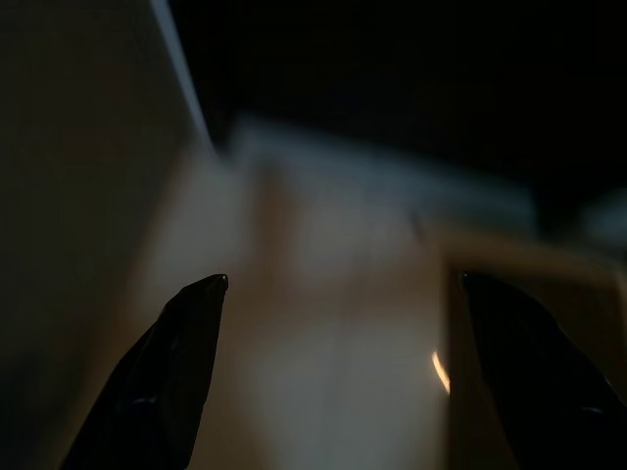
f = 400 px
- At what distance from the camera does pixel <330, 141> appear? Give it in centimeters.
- 83.2 cm
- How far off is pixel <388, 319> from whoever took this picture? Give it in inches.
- 30.9 in
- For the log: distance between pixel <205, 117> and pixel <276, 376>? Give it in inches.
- 20.1 in
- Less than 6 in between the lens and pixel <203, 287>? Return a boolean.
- true
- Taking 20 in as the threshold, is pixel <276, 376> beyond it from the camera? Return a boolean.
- true
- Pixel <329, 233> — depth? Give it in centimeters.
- 83.3 cm
